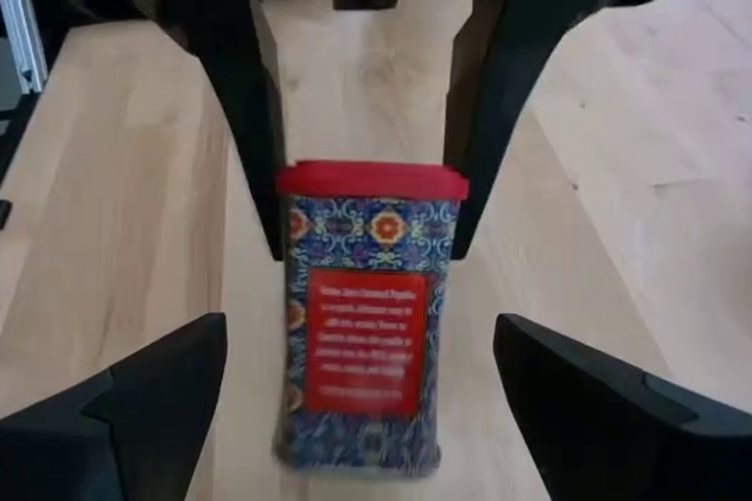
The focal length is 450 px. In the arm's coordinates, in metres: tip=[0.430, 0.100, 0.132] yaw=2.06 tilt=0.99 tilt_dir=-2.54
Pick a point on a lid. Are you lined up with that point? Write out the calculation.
Lid: pixel (320, 178)
Going straight down, the gripper lands at: (362, 331)
Gap right in the picture: about -0.006 m
Gap up in the picture: about 0.026 m
Picture right, in the arm's axes = (cos(yaw), sin(yaw)) = (cos(2.06), sin(2.06)) = (-0.470, 0.883)
Picture up, in the arm's axes = (-sin(yaw), cos(yaw)) = (-0.883, -0.470)
Move = gap right * picture right + gap up * picture up = -0.006 * (-0.470, 0.883) + 0.026 * (-0.883, -0.470) = (-0.020, -0.018) m
Goal = tip + move = (0.430, 0.100) + (-0.020, -0.018) = (0.410, 0.082) m
Length of the move = sqrt((-0.020)^2 + (-0.018)^2) = 0.027 m
Lined up (within 0.02 m)? 0.027 >= 0.02, so no
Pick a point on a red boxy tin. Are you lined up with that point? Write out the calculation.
Red boxy tin: pixel (373, 209)
Going straight down, the gripper lands at: (362, 331)
Gap right in the picture: about 0.005 m
Gap up in the picture: about 0.021 m
Picture right, in the arm's axes = (cos(yaw), sin(yaw)) = (cos(2.06), sin(2.06)) = (-0.470, 0.883)
Picture up, in the arm's axes = (-sin(yaw), cos(yaw)) = (-0.883, -0.470)
Move = gap right * picture right + gap up * picture up = 0.005 * (-0.470, 0.883) + 0.021 * (-0.883, -0.470) = (-0.021, -0.005) m
Goal = tip + move = (0.430, 0.100) + (-0.021, -0.005) = (0.409, 0.095) m
Length of the move = sqrt((-0.021)^2 + (-0.005)^2) = 0.022 m
Lined up (within 0.02 m)? 0.022 >= 0.02, so no
